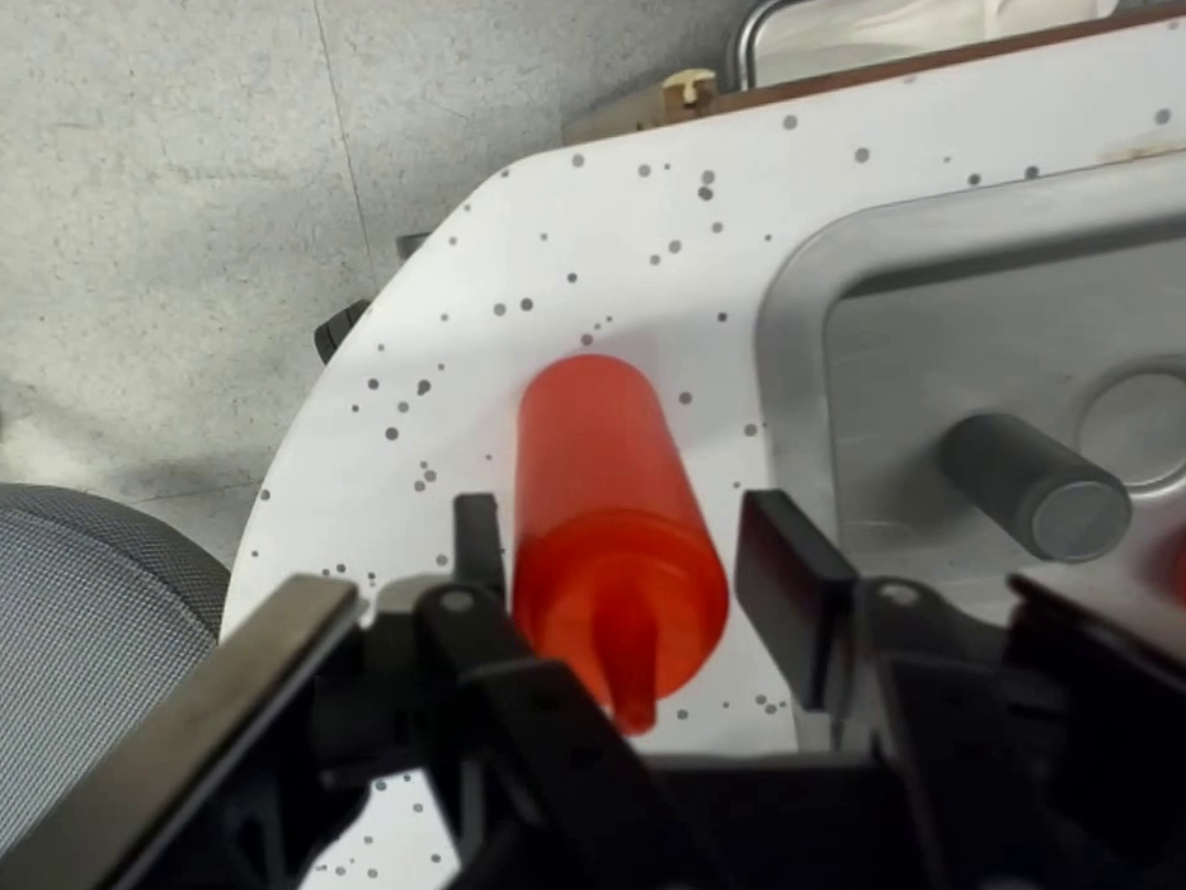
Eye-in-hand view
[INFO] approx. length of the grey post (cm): 5.9
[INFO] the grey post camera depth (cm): 23.8
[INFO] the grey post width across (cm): 2.9
